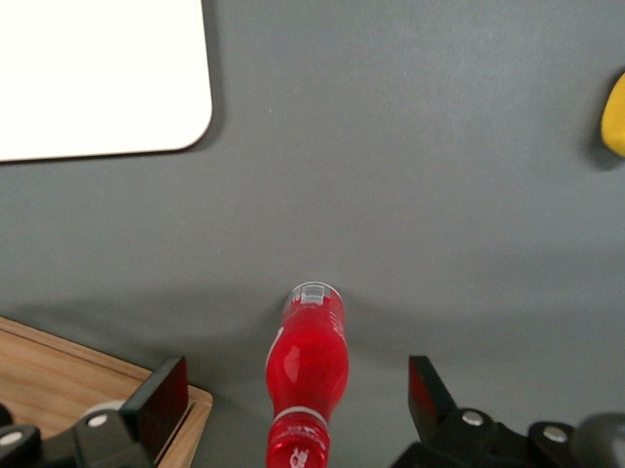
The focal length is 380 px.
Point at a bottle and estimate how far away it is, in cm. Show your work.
Location: (307, 360)
Endpoints: (266, 374), (347, 374)
Span in pixels = 347 - 266 = 81 px
Actual span ~ 4.4 cm
Depth = focal length * actual span / span in pixels = 380 * 4.4 / 81 = 20.6 cm
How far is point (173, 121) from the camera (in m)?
0.304
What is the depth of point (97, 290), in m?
0.329
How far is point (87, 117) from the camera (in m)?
0.303
